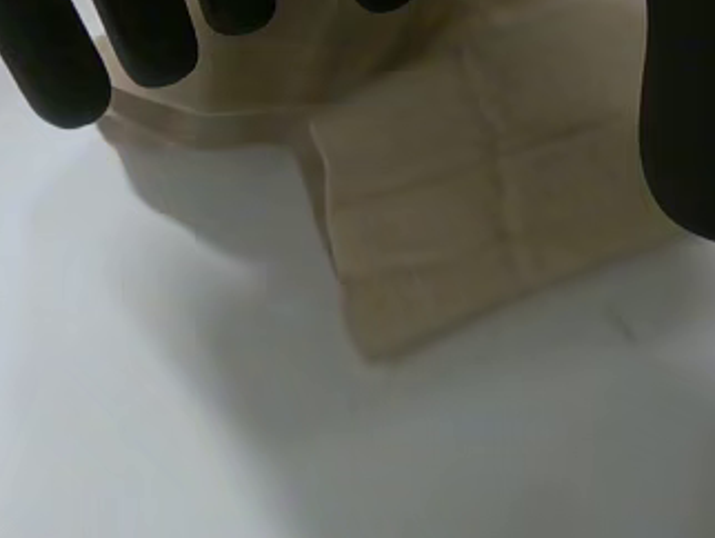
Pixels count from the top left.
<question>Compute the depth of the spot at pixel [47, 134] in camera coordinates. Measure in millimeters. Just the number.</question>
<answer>349</answer>
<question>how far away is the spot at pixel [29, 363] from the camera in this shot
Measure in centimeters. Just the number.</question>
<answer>24.1</answer>
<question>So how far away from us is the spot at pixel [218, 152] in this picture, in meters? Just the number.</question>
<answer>0.251</answer>
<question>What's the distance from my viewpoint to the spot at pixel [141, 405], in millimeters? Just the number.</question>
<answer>200</answer>
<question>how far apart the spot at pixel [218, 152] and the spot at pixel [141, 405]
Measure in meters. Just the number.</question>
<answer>0.083</answer>
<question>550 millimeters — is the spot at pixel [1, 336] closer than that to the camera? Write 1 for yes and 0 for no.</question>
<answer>1</answer>
